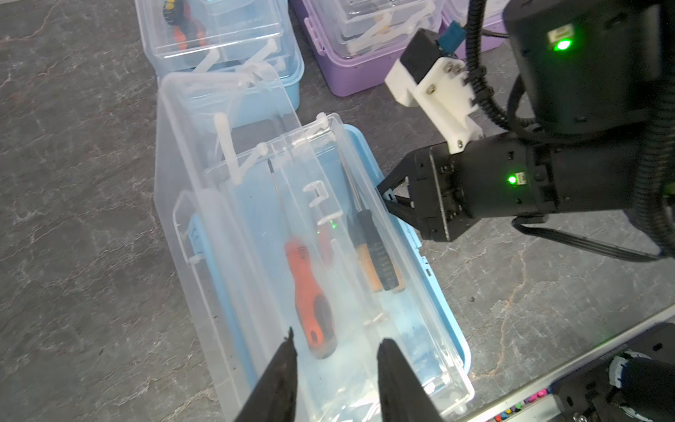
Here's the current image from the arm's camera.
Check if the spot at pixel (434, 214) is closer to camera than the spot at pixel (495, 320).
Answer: Yes
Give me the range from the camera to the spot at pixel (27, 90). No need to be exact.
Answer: 34 centimetres or so.
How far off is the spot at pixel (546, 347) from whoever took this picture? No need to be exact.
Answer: The spot at pixel (546, 347) sits about 33 centimetres away.
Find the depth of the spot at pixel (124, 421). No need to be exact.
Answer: Looks like 27 centimetres.
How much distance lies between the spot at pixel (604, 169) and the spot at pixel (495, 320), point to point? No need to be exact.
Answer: Looks like 26 centimetres.
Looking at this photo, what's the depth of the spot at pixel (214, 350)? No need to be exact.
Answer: Close to 29 centimetres.
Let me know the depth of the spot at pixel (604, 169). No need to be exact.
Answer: That's 13 centimetres.
